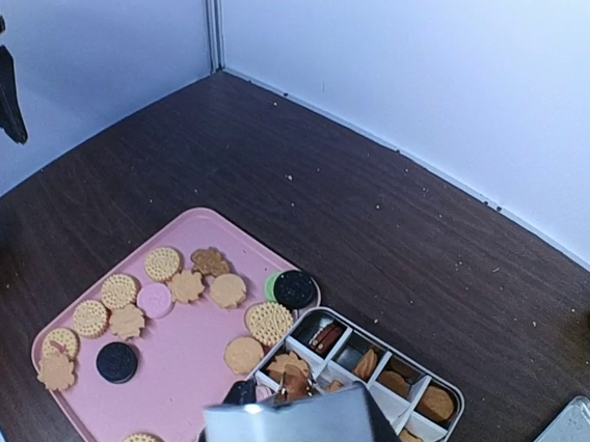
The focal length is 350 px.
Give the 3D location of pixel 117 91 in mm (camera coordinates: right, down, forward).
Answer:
(-363, -262, 626)

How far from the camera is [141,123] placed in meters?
0.610

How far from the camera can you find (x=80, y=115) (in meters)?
0.582

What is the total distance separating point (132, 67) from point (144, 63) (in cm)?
3.1

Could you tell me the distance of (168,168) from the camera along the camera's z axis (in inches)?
20.98

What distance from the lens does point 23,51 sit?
16.53 inches

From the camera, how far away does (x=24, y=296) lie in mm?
367

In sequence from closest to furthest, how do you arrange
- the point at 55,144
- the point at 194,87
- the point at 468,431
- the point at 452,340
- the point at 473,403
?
the point at 468,431 → the point at 473,403 → the point at 452,340 → the point at 55,144 → the point at 194,87

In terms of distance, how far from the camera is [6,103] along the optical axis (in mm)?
218

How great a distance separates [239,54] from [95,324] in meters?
0.639

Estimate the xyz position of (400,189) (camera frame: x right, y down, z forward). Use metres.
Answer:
(0.163, -0.048, 0.527)

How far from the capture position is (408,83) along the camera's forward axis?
526 mm

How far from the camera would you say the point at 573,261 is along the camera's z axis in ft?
1.467

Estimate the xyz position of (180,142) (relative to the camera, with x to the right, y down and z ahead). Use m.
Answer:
(-0.198, -0.134, 0.576)

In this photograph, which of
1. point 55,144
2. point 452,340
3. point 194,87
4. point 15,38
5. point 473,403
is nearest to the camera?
point 473,403

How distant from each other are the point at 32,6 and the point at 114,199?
367 mm

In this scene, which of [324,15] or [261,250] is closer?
[261,250]

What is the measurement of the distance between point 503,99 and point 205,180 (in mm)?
463

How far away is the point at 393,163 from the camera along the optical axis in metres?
0.567

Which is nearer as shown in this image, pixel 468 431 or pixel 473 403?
pixel 468 431

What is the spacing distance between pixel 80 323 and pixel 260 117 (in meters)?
0.463

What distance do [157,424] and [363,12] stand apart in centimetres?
62.8

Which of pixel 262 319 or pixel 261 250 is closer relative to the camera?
pixel 262 319
